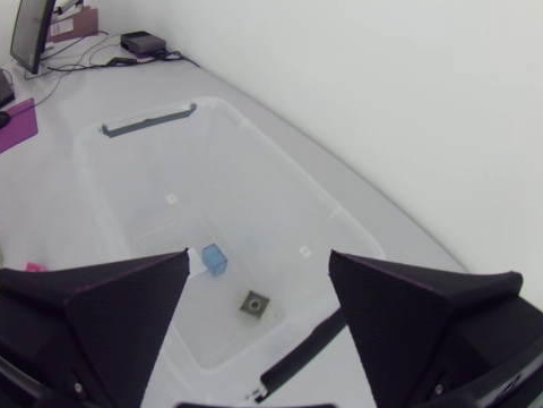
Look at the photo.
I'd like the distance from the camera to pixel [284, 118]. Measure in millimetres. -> around 661 millimetres
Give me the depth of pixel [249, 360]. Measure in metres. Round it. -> around 0.27 metres
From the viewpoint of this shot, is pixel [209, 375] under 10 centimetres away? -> no
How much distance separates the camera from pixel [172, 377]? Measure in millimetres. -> around 234 millimetres
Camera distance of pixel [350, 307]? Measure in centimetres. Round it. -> around 9 centimetres
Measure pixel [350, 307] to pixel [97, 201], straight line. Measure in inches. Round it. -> around 16 inches
